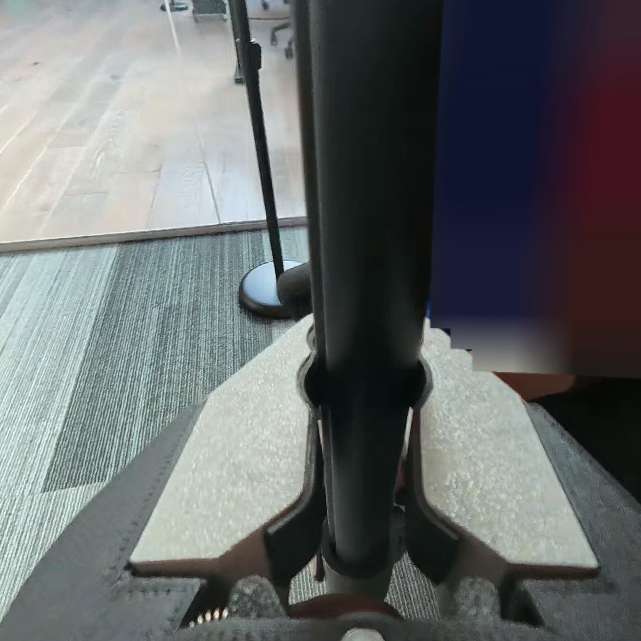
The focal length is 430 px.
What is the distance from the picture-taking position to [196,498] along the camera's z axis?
0.240ft

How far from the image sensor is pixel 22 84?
9.042 feet

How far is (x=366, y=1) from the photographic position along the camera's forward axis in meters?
0.059

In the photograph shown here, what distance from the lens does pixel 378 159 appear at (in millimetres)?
69

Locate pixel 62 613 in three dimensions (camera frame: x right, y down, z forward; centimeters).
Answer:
(-3.4, 4.0, 5.9)

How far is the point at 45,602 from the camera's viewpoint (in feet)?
0.197

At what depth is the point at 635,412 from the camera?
1.062 feet

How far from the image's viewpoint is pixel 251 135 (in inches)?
84.25

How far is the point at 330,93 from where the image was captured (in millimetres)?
67

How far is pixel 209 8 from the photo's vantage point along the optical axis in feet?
13.661
